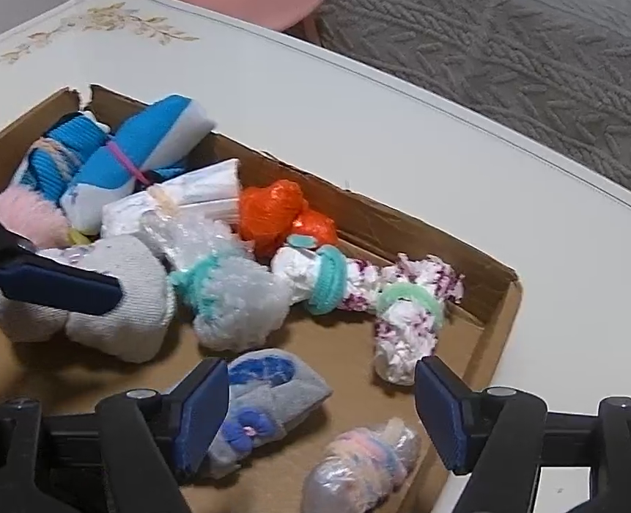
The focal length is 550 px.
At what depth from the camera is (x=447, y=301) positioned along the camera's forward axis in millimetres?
257

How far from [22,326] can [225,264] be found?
0.305 ft

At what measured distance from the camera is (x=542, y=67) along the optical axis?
0.85 meters

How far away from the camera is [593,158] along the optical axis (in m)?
0.90

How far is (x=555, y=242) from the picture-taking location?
1.004ft

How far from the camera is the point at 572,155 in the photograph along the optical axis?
92.4 cm

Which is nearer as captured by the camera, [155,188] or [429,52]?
[155,188]

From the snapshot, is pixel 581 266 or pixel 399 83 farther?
pixel 399 83

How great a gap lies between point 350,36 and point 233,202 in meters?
0.88

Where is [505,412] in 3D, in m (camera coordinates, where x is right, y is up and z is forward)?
(0.033, -0.027, 0.088)

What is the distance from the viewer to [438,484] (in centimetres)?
16.5

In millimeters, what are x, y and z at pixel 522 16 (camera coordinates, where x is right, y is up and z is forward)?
(346, 403, 816)

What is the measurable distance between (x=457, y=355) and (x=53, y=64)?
0.39 meters

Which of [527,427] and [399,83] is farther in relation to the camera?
[399,83]

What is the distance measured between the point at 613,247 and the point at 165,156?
26.9 centimetres

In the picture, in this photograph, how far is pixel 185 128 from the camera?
26.8cm

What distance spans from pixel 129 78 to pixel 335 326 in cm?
27.0

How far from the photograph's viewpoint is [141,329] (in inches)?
8.44

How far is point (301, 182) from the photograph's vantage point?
0.873 ft

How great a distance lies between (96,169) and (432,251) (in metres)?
0.17

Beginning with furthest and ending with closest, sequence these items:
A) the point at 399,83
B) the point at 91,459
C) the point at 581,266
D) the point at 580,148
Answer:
the point at 580,148
the point at 399,83
the point at 581,266
the point at 91,459

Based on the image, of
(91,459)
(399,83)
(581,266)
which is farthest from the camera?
(399,83)

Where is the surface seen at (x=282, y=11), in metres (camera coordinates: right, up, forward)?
(-0.063, 0.455, 0.953)
